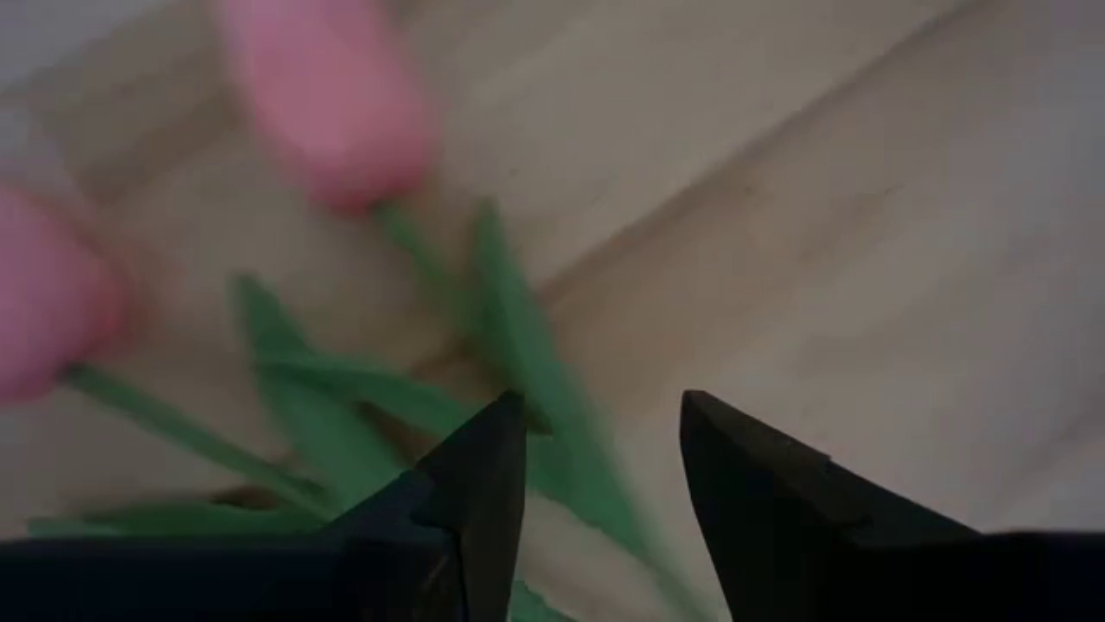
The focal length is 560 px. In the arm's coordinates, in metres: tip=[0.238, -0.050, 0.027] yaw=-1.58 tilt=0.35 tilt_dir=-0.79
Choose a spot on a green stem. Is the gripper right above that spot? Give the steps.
Green stem: at (140, 406)
Spot straight below the gripper: (557, 374)
Offset right in the image: about -0.099 m
Offset up in the image: about -0.004 m
Image right, in the arm's axes = (cos(yaw), sin(yaw)) = (cos(-1.58), sin(-1.58)) = (-0.009, -1.000)
Image up, in the arm's axes = (-sin(yaw), cos(yaw)) = (1.000, -0.009)
Move = offset right * image right + offset up * image up = -0.099 * (-0.009, -1.000) + (-0.004) * (1.000, -0.009) = (-0.003, 0.099) m
Goal = tip + move = (0.238, -0.050) + (-0.003, 0.099) = (0.235, 0.049) m
Distance to move = sqrt((-0.003)^2 + 0.099^2) = 0.099 m
Lined up (within 0.02 m)? 0.099 >= 0.02, so no
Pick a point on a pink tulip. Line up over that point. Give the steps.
Pink tulip: at (323, 78)
Spot straight below the gripper: (557, 374)
Offset right in the image: about -0.052 m
Offset up in the image: about 0.065 m
Image right, in the arm's axes = (cos(yaw), sin(yaw)) = (cos(-1.58), sin(-1.58)) = (-0.009, -1.000)
Image up, in the arm's axes = (-sin(yaw), cos(yaw)) = (1.000, -0.009)
Move = offset right * image right + offset up * image up = -0.052 * (-0.009, -1.000) + 0.065 * (1.000, -0.009) = (0.065, 0.051) m
Goal = tip + move = (0.238, -0.050) + (0.065, 0.051) = (0.303, 0.001) m
Distance to move = sqrt(0.065^2 + 0.051^2) = 0.083 m
Already lined up (within 0.02 m)? 0.083 >= 0.02, so no
